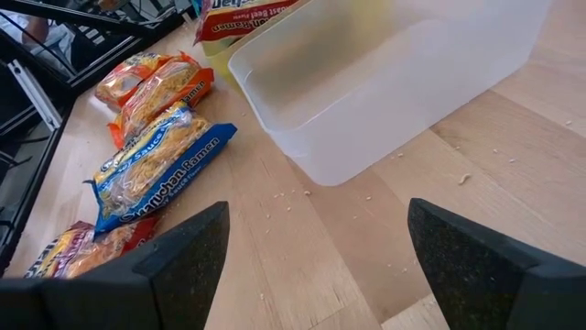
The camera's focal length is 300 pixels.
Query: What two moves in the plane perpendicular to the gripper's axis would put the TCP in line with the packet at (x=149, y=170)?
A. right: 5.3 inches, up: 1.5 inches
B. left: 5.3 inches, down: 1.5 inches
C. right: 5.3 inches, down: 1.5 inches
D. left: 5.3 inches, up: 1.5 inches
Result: B. left: 5.3 inches, down: 1.5 inches
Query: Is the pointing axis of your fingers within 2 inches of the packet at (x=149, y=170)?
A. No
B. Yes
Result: A. No
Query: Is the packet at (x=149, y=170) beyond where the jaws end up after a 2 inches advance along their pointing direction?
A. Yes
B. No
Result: A. Yes
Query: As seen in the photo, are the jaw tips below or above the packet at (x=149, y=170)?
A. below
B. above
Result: A. below
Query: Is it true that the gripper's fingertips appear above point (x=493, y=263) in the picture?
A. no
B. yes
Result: B. yes
